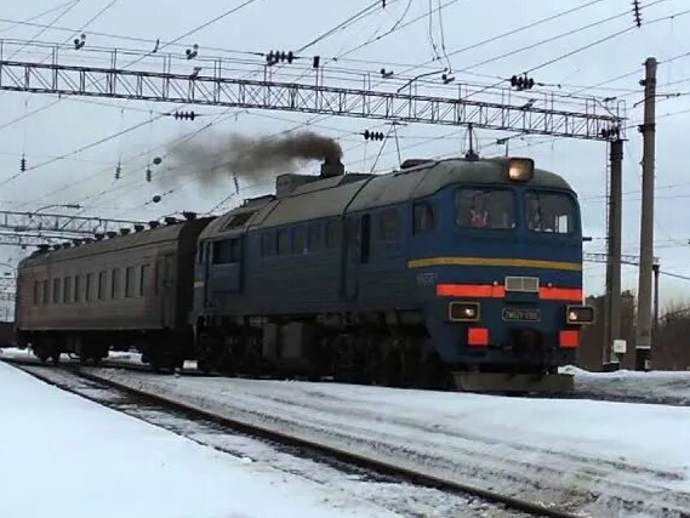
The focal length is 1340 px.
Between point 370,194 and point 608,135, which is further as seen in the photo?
point 608,135

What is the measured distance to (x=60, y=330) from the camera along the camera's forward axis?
42850 millimetres

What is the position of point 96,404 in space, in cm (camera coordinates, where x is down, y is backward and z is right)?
(217, -2031, -370)

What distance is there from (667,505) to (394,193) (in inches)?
469

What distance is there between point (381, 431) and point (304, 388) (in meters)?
5.43

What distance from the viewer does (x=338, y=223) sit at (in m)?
23.5

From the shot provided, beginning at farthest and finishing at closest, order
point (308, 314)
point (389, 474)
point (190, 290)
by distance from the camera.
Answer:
point (190, 290), point (308, 314), point (389, 474)

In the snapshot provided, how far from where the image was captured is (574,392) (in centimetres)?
2265

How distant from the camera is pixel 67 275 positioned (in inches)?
1646

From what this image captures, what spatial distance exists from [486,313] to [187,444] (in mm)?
7709

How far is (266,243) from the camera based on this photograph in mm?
26322

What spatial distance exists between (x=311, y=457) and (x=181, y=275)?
58.6ft

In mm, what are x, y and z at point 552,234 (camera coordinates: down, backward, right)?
(-388, -21441, 3328)

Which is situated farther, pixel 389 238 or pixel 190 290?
pixel 190 290

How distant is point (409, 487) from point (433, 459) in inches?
93.0

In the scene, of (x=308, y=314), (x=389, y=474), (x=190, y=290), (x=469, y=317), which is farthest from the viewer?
(x=190, y=290)

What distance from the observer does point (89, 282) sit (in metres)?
39.0

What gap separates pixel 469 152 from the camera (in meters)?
21.9

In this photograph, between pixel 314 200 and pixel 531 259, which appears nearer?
pixel 531 259

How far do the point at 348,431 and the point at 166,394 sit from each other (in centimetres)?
746

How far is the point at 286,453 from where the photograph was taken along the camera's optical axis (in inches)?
578

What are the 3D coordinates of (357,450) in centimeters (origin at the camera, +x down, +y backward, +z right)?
(219, -1550, 14)

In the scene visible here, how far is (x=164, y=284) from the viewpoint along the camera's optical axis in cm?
3221
